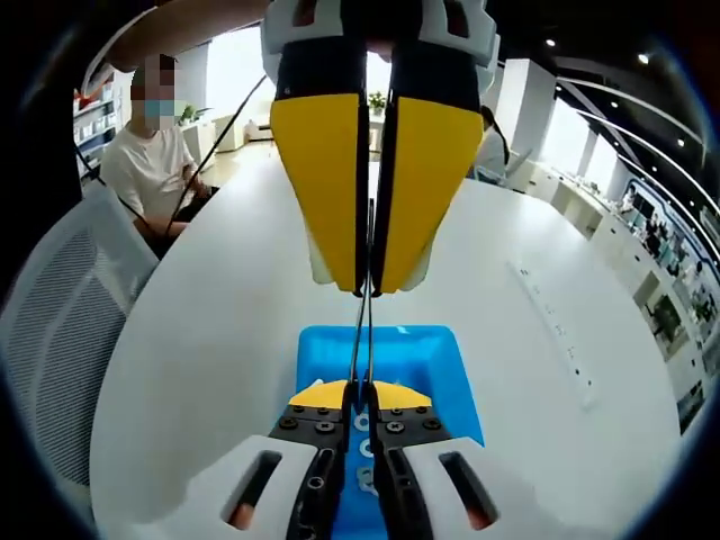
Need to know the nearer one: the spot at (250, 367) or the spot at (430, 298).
spot at (250, 367)

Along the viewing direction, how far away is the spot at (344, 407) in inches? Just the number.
3.4

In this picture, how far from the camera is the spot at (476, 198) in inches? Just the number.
22.6

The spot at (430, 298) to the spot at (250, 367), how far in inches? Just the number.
8.4

